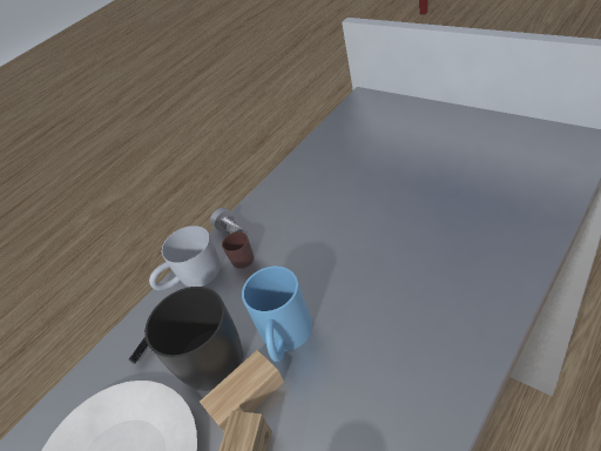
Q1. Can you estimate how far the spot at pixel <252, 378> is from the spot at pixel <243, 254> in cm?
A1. 21

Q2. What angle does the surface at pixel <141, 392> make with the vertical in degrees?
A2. 64

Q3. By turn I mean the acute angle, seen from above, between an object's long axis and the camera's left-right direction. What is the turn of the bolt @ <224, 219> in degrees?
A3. 49

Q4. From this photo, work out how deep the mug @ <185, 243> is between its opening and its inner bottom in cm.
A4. 6

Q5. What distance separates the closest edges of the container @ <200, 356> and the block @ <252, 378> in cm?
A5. 1

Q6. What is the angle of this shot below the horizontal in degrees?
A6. 44

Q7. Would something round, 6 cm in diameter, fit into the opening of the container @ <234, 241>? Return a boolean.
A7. False

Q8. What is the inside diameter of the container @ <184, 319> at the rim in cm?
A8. 10

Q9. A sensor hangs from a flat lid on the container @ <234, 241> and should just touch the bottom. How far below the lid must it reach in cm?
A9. 4

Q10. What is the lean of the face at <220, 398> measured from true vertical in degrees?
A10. 90

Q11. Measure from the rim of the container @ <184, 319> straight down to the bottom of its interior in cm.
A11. 9

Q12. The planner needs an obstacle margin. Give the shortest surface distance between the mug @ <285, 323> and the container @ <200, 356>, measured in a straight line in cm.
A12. 2

